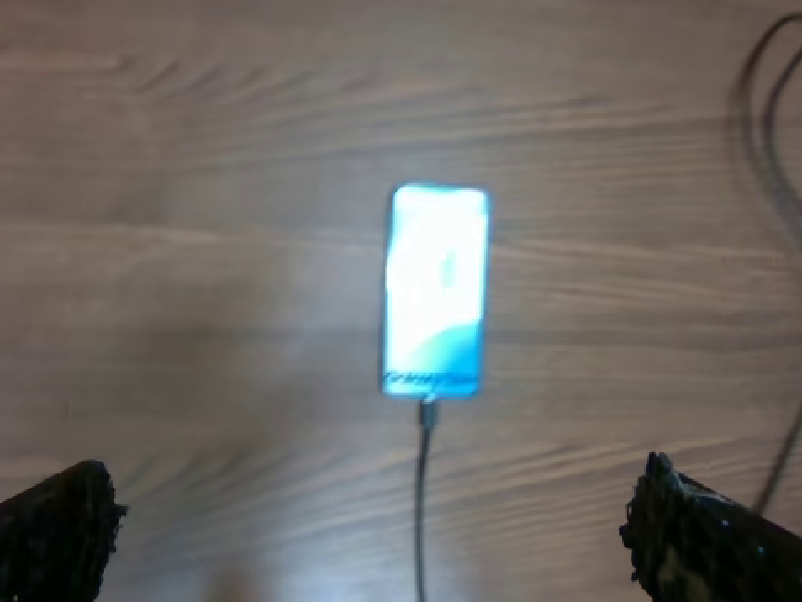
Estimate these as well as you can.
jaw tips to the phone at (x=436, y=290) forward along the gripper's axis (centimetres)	30.5
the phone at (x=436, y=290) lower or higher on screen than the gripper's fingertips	higher
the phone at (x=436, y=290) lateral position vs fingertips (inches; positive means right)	1.6
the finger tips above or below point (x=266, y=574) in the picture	above
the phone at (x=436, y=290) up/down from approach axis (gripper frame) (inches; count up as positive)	-4.1
